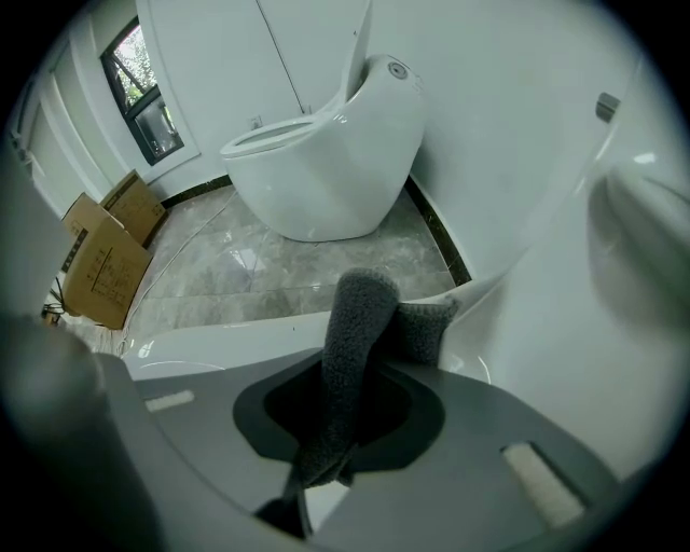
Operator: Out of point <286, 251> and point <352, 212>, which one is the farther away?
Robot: point <286, 251>
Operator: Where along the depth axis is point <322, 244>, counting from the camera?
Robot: roughly 0.705m
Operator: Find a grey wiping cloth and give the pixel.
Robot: <356, 325>
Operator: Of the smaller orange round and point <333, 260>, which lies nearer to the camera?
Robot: I don't see any smaller orange round in this image.
